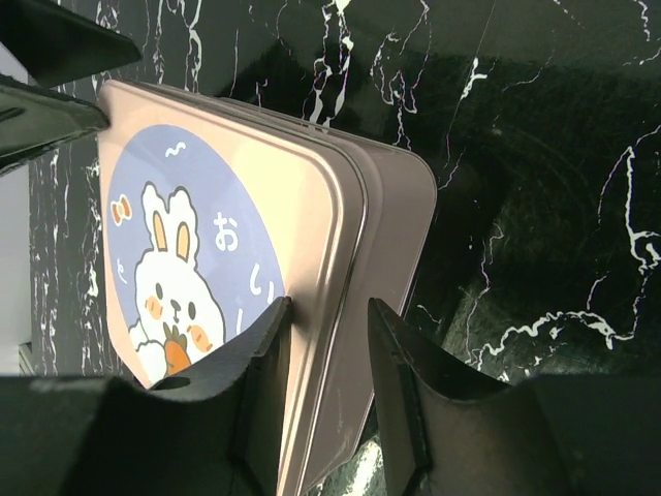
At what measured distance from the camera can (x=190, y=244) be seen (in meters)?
0.18

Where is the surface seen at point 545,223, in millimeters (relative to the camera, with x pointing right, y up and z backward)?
(80, 11, -151)

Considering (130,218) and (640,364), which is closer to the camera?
(640,364)

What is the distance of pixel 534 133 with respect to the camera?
15.0cm

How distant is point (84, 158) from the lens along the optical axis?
1.410 ft

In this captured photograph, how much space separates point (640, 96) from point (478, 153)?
54 millimetres

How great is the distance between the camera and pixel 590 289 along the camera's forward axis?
0.474 feet

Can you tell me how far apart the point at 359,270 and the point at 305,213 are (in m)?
0.03

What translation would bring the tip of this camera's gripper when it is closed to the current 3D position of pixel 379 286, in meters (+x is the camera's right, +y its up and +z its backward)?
(0.019, 0.006, -0.010)

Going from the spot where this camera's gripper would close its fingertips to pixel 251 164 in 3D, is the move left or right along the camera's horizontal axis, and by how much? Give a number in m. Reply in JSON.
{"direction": "left", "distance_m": 0.028}

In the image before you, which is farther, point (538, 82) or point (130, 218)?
point (130, 218)

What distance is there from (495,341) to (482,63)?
11.3 cm

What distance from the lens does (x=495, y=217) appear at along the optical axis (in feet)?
0.54

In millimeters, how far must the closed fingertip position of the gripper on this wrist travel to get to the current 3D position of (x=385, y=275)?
26

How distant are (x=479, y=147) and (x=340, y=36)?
0.09 meters

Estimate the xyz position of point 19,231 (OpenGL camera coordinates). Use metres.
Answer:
(-0.489, 0.032, -0.620)

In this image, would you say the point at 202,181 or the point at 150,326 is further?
the point at 150,326

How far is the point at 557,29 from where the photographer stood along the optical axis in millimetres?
141

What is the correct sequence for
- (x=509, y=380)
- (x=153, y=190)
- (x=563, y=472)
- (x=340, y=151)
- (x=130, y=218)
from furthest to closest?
1. (x=130, y=218)
2. (x=153, y=190)
3. (x=509, y=380)
4. (x=340, y=151)
5. (x=563, y=472)

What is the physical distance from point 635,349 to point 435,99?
0.398 ft

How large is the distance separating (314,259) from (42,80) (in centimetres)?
25.4

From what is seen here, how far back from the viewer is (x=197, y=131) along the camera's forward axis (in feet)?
0.54

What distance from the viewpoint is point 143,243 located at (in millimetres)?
216

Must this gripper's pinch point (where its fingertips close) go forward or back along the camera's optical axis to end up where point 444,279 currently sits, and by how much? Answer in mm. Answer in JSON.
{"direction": "forward", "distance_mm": 31}

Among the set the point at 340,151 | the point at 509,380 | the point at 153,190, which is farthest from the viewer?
the point at 153,190

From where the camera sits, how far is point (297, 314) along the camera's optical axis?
14.5cm

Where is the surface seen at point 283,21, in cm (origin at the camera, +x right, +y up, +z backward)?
(-2.9, 12.9, -22.4)
